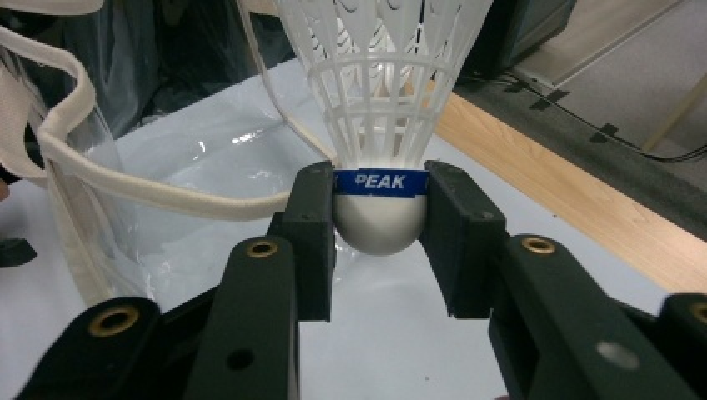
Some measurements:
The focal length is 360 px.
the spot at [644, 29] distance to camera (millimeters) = 1879
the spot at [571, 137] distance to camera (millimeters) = 1410
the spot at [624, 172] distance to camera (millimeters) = 1298
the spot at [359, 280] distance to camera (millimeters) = 317
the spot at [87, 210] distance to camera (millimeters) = 162
